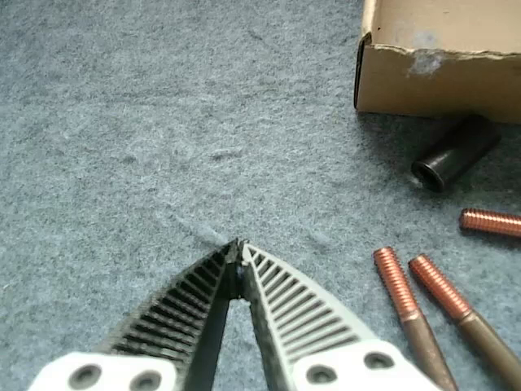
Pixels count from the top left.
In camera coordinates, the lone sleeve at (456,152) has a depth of 6.1 in.
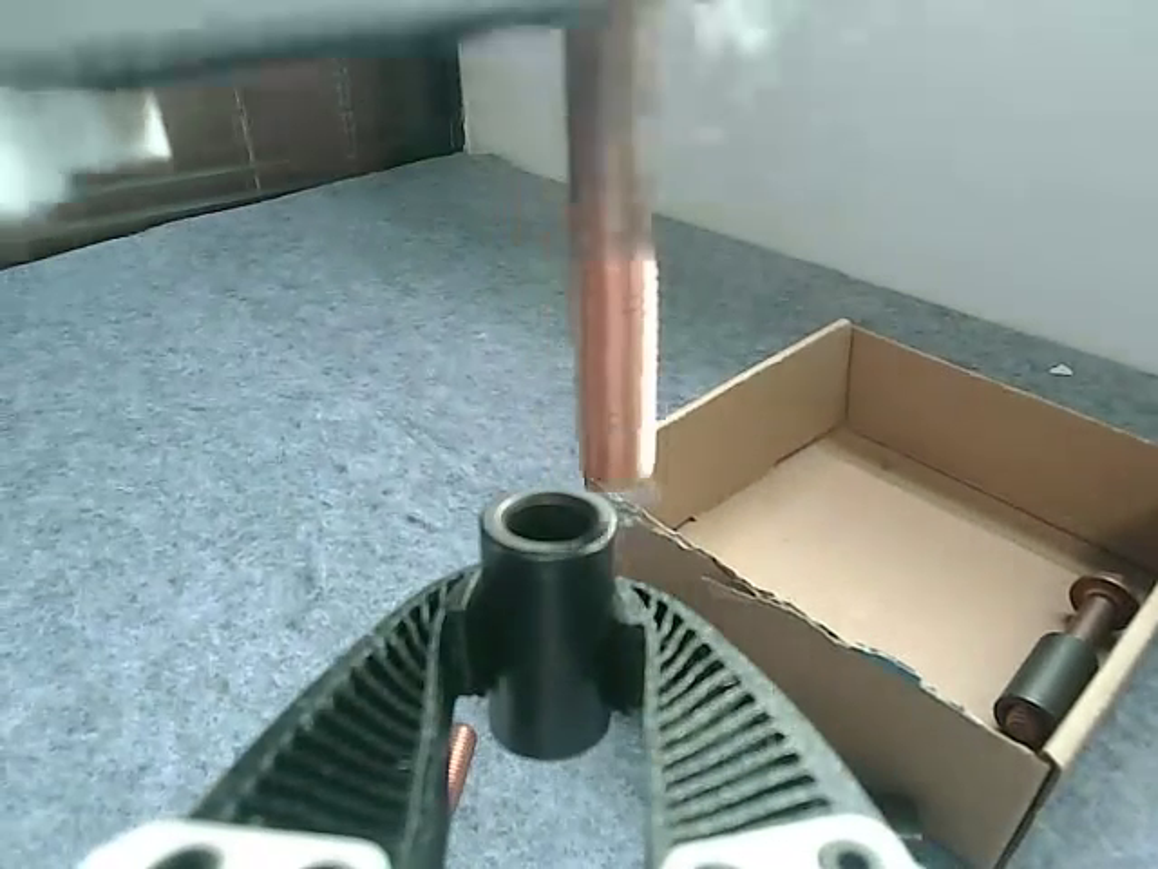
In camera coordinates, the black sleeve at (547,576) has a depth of 4.1 in.
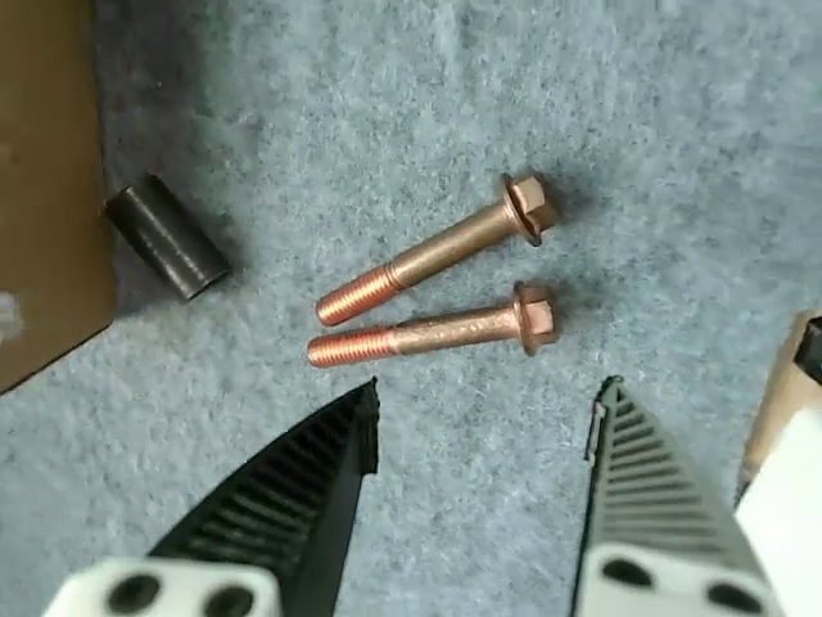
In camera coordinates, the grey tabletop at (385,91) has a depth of 6.0 in.
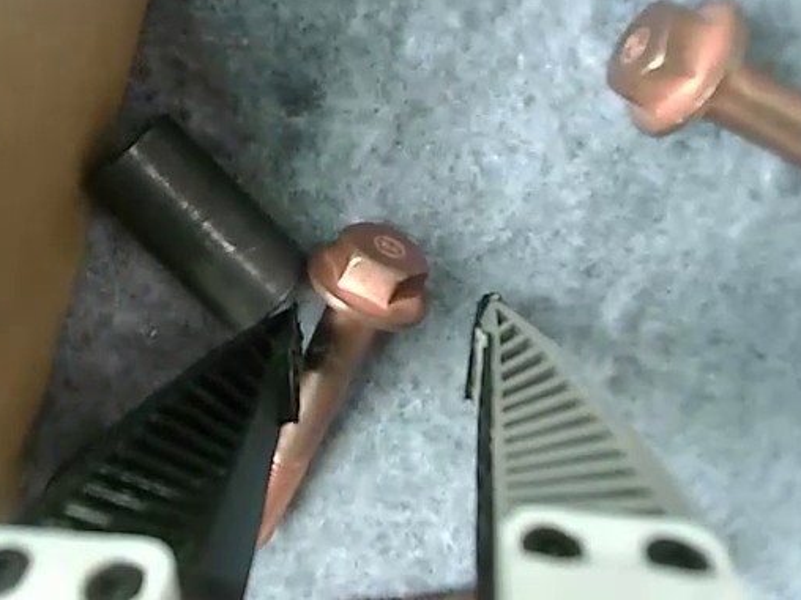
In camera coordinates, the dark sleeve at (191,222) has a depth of 4.4 in.
